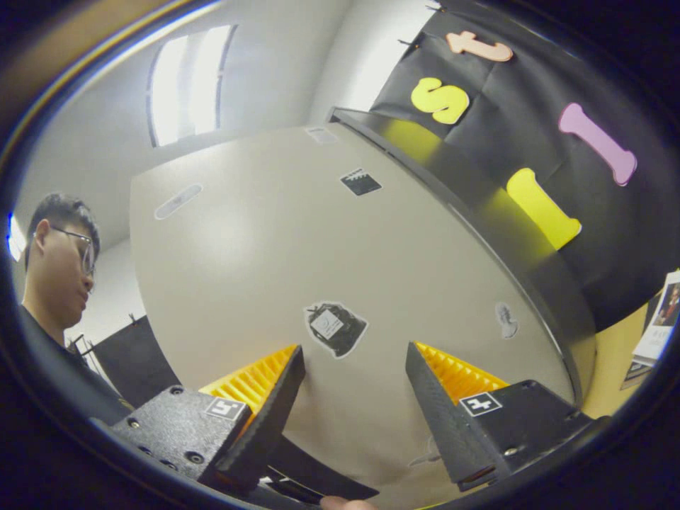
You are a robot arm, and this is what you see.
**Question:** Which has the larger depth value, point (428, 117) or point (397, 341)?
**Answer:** point (428, 117)

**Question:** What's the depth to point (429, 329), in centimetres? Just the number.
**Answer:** 15.3

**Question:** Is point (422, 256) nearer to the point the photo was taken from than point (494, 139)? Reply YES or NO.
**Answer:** YES

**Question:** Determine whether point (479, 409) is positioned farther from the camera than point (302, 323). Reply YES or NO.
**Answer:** NO

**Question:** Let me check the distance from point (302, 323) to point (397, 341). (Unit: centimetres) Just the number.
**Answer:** 6.7

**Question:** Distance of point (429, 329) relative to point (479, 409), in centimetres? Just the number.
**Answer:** 10.5

